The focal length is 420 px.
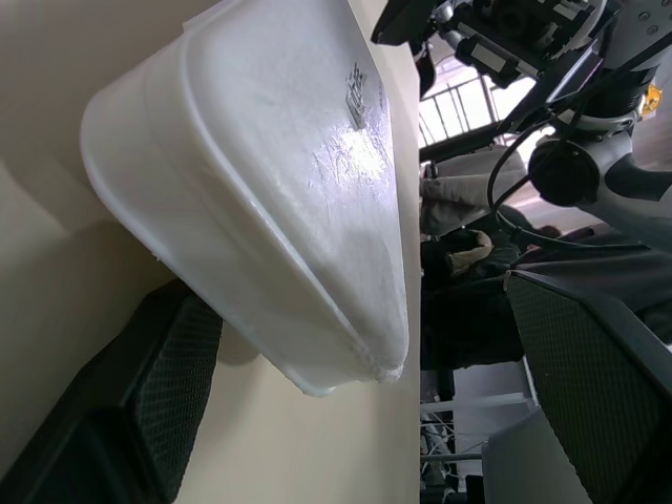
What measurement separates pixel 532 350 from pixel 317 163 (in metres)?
0.060

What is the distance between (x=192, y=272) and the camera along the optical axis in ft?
0.220

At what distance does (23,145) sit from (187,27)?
3.3 cm

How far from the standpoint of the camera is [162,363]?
0.064 meters

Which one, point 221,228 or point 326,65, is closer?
point 221,228

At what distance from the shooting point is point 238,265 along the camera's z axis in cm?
6.6

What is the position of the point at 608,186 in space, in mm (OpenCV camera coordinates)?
(215, -53, 325)

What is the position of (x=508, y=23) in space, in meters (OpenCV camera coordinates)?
(0.081, -0.108, 0.192)

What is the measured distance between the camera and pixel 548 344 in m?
0.081

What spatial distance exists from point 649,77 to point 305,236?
31.0cm

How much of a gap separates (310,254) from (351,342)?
0.021m

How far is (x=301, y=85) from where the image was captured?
8.7 cm

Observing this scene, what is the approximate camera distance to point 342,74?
11.6cm

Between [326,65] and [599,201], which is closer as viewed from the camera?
[326,65]

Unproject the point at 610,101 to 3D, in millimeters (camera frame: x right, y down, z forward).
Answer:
(189, -105, 282)

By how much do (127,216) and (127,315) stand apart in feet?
0.071

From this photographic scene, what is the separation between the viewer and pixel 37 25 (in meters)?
0.073

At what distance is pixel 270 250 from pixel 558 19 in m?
0.193

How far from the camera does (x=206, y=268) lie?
6.7 cm

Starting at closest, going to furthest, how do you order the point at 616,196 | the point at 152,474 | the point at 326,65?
the point at 152,474 < the point at 326,65 < the point at 616,196

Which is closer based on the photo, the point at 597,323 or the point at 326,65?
the point at 597,323

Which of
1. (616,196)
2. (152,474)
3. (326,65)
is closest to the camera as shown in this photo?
(152,474)

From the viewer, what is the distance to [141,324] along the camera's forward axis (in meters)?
0.069
